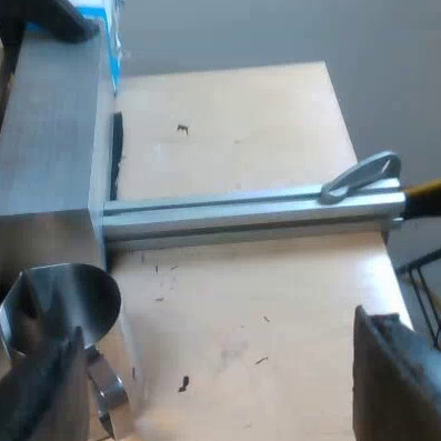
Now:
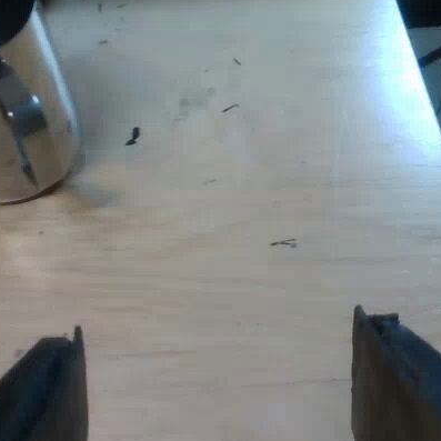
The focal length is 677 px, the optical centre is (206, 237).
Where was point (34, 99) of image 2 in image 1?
[119, 380]
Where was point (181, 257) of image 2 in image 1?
out of view
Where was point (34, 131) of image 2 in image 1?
[119, 406]
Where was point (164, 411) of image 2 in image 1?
out of view
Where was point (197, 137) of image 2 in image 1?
[235, 385]
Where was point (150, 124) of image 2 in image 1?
[197, 373]
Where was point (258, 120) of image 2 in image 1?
[284, 371]
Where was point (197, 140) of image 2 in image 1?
[235, 388]
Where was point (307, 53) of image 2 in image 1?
[322, 312]
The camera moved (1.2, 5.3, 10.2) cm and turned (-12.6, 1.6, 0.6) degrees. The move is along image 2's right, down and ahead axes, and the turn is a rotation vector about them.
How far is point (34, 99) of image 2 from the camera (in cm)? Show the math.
Same point in image 1: (119, 380)
Lens distortion: small
Corrected for the turn = (119, 380) rotated by (12.6, -1.6, -0.6) degrees = (102, 230)
Parallax in y = 230 - 99 = 131 px
Pixels from centre = 230 - 237 = -7 px
Depth = (focal length · move down - pixels from centre · move ahead) / parallax = (677 · 5.3 - (-7) · 10.2) / 131 = (3588.1 - (-71.4)) / 131 = 3659.5 / 131 = 27.9 cm
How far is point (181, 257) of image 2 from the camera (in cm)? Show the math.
Same point in image 1: out of view, so can't triangulate
Depth ≈ 32.6 cm
